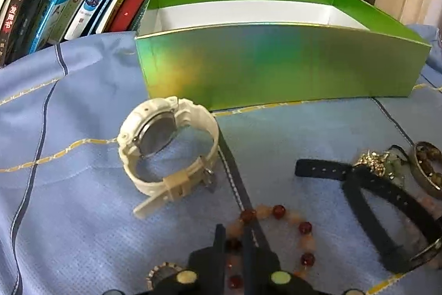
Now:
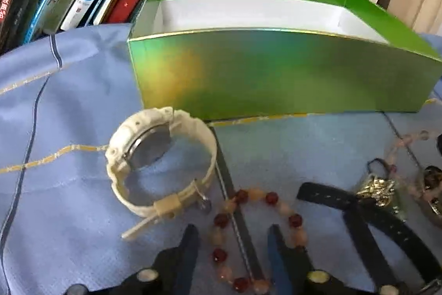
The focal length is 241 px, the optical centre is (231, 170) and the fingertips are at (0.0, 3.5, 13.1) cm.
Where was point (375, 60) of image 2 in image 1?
[364, 48]
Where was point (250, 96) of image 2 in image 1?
[248, 87]
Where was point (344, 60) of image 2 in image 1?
[335, 50]
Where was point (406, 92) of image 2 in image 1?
[395, 78]
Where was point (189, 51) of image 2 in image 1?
[192, 47]
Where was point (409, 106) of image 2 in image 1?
[399, 90]
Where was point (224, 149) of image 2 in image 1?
[226, 135]
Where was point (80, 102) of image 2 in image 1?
[88, 105]
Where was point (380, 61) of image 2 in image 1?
[369, 49]
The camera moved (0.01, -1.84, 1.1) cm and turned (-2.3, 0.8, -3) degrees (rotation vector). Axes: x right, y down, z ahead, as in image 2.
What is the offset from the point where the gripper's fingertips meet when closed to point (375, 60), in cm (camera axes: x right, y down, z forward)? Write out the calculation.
In image 1: (364, 48)
Lens distortion: too large to triangulate
Estimated depth: about 14.0 cm
Right of the camera: about 10.6 cm
Down from the camera: about -8.0 cm
Offset = (right, down, depth) - fingertips = (10.6, -8.0, 14.0) - (0.0, 3.5, 13.1) = (10.6, -11.5, 0.9) cm
If I closed now, would that point be between the fingertips? no
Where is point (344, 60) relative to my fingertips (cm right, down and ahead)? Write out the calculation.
In image 1: (335, 50)
Lens distortion: too large to triangulate
Estimated depth: about 13.9 cm
Right of the camera: about 7.7 cm
Down from the camera: about -7.5 cm
Offset = (right, down, depth) - fingertips = (7.7, -7.5, 13.9) - (0.0, 3.5, 13.1) = (7.7, -11.0, 0.8) cm
If I closed now, would that point be between the fingertips? no
